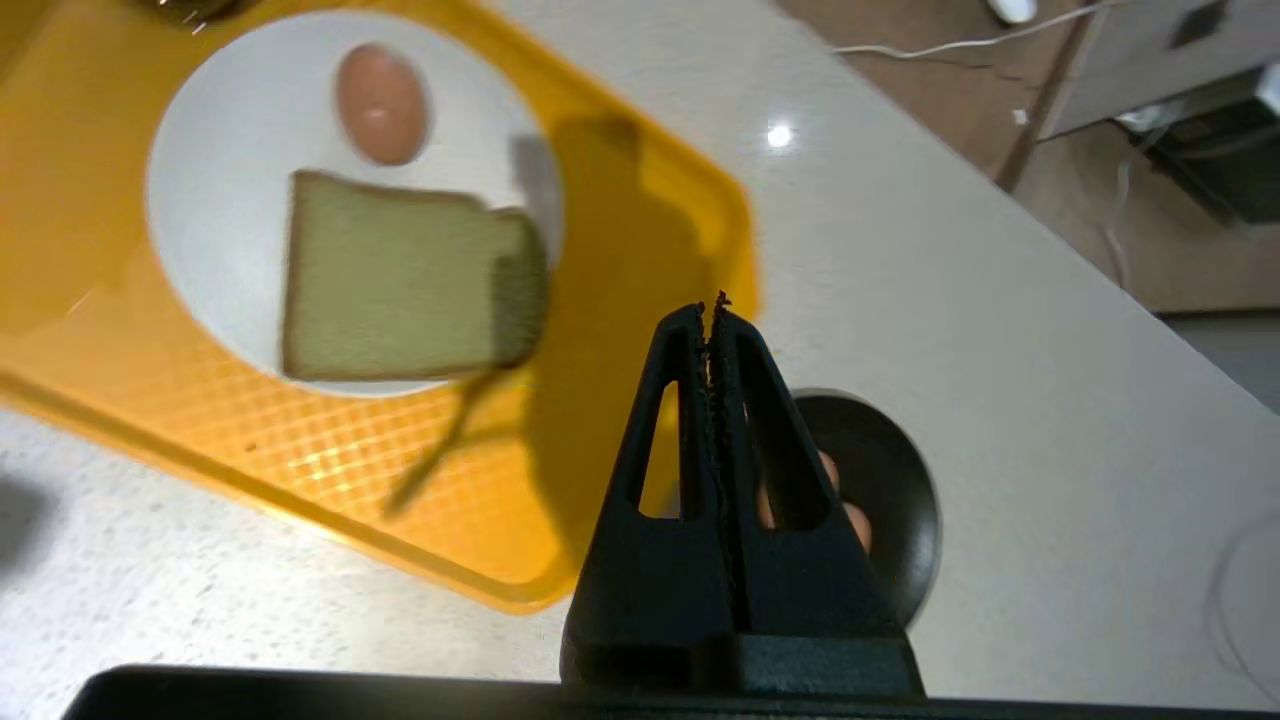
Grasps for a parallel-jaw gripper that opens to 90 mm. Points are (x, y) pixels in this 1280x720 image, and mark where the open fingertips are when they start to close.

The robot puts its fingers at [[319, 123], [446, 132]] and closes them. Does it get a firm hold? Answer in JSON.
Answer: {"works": true}

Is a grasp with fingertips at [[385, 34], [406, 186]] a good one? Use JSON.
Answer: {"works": true}

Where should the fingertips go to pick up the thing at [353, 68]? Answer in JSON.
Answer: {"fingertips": [[315, 106], [449, 117]]}

